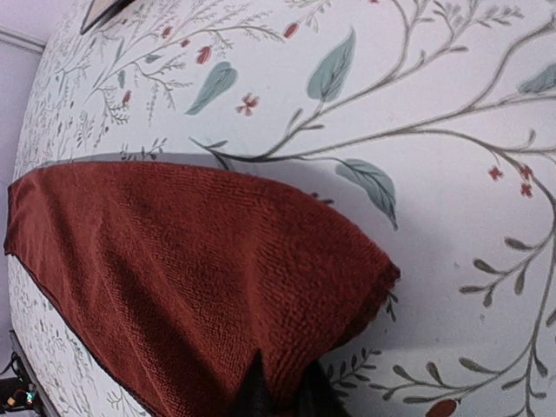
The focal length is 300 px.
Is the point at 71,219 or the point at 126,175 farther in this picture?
the point at 71,219

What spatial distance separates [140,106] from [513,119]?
0.621 feet

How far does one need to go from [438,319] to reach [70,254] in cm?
23.5

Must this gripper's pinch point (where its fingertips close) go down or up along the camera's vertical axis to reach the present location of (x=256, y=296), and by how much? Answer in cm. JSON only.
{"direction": "up", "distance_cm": 2.5}

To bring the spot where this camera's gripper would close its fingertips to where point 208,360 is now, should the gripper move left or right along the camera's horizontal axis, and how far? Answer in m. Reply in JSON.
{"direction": "left", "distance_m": 0.031}

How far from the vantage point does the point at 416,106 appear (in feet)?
0.271

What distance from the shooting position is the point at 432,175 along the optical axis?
0.260 ft

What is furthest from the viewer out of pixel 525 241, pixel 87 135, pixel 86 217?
pixel 87 135

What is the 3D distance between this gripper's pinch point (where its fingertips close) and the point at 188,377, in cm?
4.9

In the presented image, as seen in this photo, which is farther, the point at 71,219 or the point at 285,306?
the point at 71,219

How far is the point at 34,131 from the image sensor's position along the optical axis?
370 millimetres

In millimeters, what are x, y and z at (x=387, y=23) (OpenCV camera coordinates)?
(39, -66, 89)

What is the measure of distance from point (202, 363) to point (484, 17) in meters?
0.172

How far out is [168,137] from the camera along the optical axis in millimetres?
144

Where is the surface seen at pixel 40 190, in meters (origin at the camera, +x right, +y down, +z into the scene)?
(-0.253, -0.017, 0.242)

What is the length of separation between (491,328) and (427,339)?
0.065 ft

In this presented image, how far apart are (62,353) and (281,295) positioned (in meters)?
0.309

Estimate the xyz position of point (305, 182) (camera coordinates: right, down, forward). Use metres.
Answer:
(0.009, -0.008, 0.101)

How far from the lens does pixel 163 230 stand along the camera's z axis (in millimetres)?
127

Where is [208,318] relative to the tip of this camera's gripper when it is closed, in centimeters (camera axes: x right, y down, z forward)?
(-2.9, -0.8, 1.6)

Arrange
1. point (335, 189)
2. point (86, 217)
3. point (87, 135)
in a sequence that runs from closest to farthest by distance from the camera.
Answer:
point (335, 189) → point (86, 217) → point (87, 135)

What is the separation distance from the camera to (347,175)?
0.306ft

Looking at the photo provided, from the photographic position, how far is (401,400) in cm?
7.6

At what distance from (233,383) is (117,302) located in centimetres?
7.4

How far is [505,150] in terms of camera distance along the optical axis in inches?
2.66

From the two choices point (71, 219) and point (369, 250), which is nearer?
point (369, 250)

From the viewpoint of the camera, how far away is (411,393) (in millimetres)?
75
